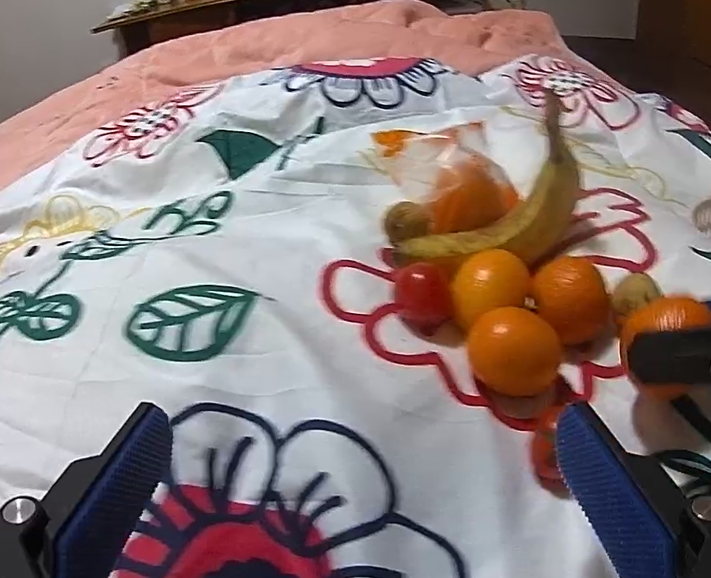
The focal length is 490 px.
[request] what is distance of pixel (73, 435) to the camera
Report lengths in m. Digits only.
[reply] 0.153
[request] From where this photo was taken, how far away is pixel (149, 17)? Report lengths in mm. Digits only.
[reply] 1969
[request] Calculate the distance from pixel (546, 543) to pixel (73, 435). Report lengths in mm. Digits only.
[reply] 172
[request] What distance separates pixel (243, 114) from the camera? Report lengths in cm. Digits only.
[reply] 50.1
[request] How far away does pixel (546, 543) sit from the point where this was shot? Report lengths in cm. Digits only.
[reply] 13.9
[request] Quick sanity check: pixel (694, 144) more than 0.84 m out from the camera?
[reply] Nope
